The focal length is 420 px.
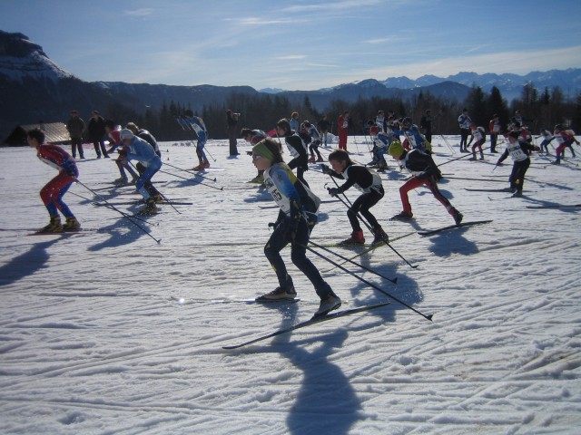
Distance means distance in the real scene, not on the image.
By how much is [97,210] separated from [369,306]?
23.4 ft

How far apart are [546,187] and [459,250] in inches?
245

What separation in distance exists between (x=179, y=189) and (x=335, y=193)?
691cm

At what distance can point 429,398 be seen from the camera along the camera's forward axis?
111 inches

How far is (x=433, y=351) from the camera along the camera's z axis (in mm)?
3354

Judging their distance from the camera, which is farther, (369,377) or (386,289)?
(386,289)

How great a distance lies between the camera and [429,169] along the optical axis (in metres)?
7.07

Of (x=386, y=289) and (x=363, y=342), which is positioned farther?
(x=386, y=289)

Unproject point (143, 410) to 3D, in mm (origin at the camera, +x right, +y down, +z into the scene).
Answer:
(-976, 1284, 2820)

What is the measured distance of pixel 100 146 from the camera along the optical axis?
1873 centimetres

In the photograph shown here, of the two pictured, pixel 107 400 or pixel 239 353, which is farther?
pixel 239 353

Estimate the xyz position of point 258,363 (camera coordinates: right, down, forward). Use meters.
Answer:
(-0.25, 1.15, 3.31)

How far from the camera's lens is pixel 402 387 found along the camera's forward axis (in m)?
2.96

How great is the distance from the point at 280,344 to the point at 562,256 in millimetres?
4089

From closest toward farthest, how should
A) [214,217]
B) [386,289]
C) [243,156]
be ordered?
[386,289] < [214,217] < [243,156]

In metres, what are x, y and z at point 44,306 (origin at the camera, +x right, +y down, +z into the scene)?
(-2.62, 0.95, 4.50)

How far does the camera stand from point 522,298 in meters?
4.24

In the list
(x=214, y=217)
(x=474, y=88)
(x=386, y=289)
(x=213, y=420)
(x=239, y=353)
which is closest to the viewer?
(x=213, y=420)

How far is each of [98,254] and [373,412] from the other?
16.2 feet

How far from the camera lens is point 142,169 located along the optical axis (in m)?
10.0

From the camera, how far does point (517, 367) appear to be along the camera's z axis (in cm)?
310

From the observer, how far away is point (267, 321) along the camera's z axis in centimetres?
400

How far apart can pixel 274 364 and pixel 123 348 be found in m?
1.33
